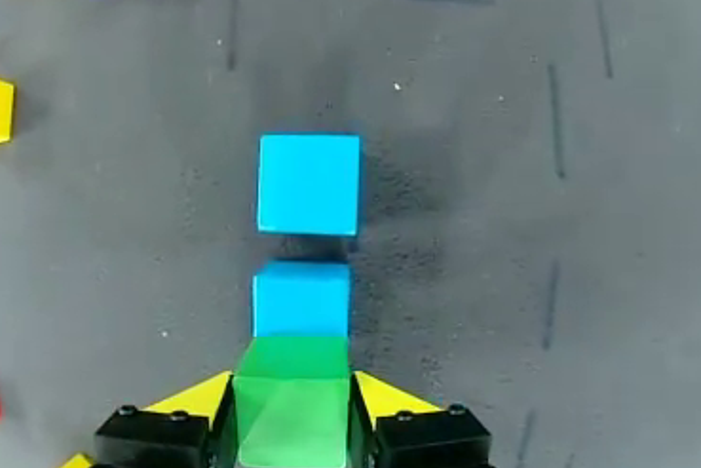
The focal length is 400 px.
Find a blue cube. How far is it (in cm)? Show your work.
Position in the image: (308, 170)
Edge pixels: (259, 185), (358, 185)
Size in pixels = 358 - 259 = 99 px
Actual size ≈ 3.0 cm
Depth = focal length × actual size / size in pixels = 400 × 3.0 / 99 = 12.1 cm
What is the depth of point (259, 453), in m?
0.09
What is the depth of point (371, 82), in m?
0.14
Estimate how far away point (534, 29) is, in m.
0.13
